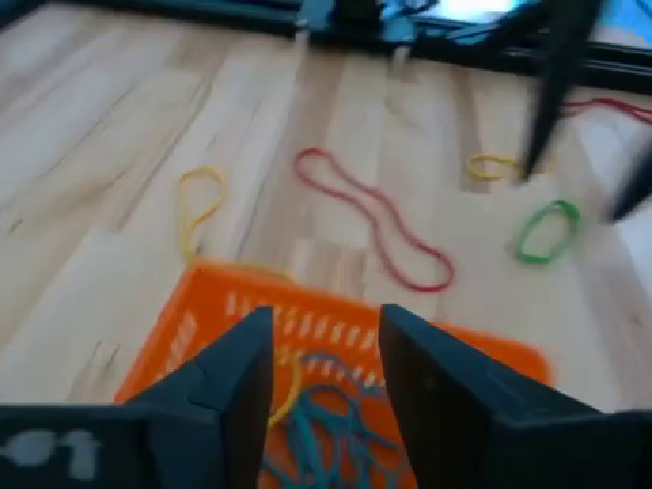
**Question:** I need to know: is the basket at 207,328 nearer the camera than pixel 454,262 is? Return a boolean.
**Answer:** true

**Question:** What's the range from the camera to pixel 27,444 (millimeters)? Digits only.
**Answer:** 33

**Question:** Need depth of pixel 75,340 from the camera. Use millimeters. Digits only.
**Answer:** 217

